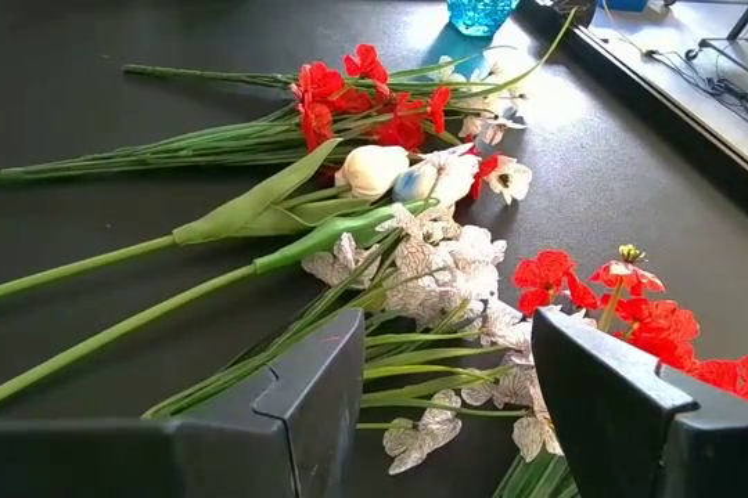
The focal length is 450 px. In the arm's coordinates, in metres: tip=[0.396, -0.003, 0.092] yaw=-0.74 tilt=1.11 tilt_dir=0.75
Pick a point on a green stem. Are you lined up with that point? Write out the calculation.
Green stem: at (67, 270)
Spot straight below the gripper: (401, 451)
Error right in the picture: about -0.151 m
Error up in the picture: about 0.065 m
Picture right, in the arm's axes = (cos(yaw), sin(yaw)) = (cos(-0.74), sin(-0.74)) = (0.738, -0.674)
Picture up, in the arm's axes = (-sin(yaw), cos(yaw)) = (0.674, 0.738)
Move = error right * picture right + error up * picture up = -0.151 * (0.738, -0.674) + 0.065 * (0.674, 0.738) = (-0.068, 0.150) m
Goal = tip + move = (0.396, -0.003) + (-0.068, 0.150) = (0.328, 0.147) m
Distance to move = sqrt((-0.068)^2 + 0.150^2) = 0.165 m
Lined up (within 0.02 m)? 0.165 >= 0.02, so no
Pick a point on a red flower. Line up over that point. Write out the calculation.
Red flower: at (618, 271)
Spot straight below the gripper: (401, 451)
Error right in the picture: about 0.091 m
Error up in the picture: about 0.071 m
Picture right, in the arm's axes = (cos(yaw), sin(yaw)) = (cos(-0.74), sin(-0.74)) = (0.738, -0.674)
Picture up, in the arm's axes = (-sin(yaw), cos(yaw)) = (0.674, 0.738)
Move = error right * picture right + error up * picture up = 0.091 * (0.738, -0.674) + 0.071 * (0.674, 0.738) = (0.115, -0.009) m
Goal = tip + move = (0.396, -0.003) + (0.115, -0.009) = (0.511, -0.012) m
Distance to move = sqrt(0.115^2 + (-0.009)^2) = 0.115 m
Lined up already (within 0.02 m)? 0.115 >= 0.02, so no
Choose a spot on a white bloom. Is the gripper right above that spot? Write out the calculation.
White bloom: at (374, 163)
Spot straight below the gripper: (401, 451)
Error right in the picture: about -0.023 m
Error up in the picture: about 0.148 m
Picture right, in the arm's axes = (cos(yaw), sin(yaw)) = (cos(-0.74), sin(-0.74)) = (0.738, -0.674)
Picture up, in the arm's axes = (-sin(yaw), cos(yaw)) = (0.674, 0.738)
Move = error right * picture right + error up * picture up = -0.023 * (0.738, -0.674) + 0.148 * (0.674, 0.738) = (0.083, 0.125) m
Goal = tip + move = (0.396, -0.003) + (0.083, 0.125) = (0.479, 0.122) m
Distance to move = sqrt(0.083^2 + 0.125^2) = 0.150 m
Lined up (within 0.02 m)? 0.150 >= 0.02, so no
